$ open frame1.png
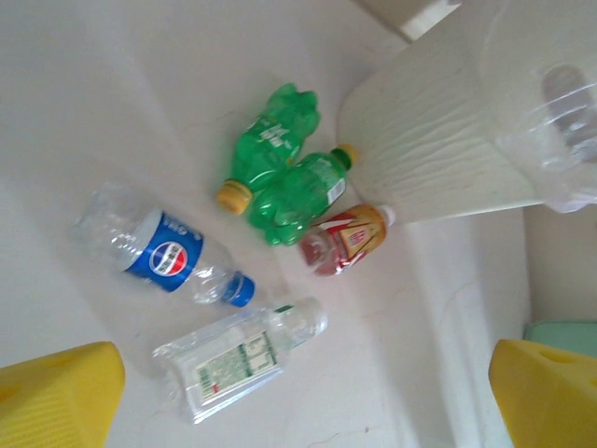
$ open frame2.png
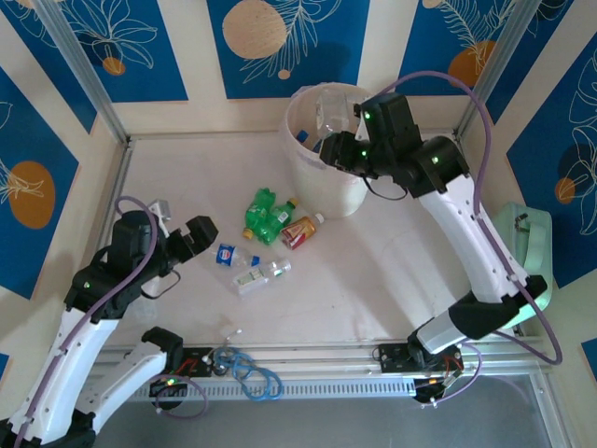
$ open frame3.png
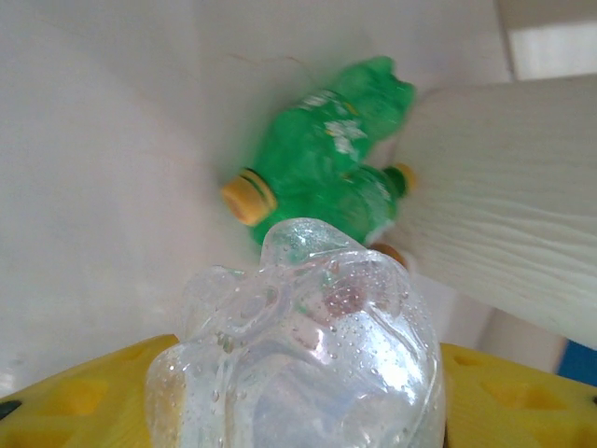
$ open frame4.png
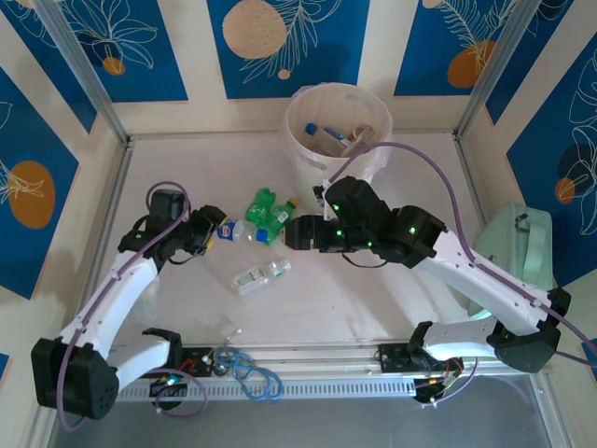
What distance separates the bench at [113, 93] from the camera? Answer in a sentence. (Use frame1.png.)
The picture puts the bench at [113, 93] at a depth of 13.1 inches.
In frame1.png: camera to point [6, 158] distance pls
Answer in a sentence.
From where the picture was taken, point [6, 158] is about 10.8 inches away.
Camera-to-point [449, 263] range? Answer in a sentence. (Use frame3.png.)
The distance between the camera and point [449, 263] comes out to 13.7 inches.
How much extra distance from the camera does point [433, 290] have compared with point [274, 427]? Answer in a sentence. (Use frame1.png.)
Along the optical axis, point [433, 290] is offset behind point [274, 427] by 7.6 inches.
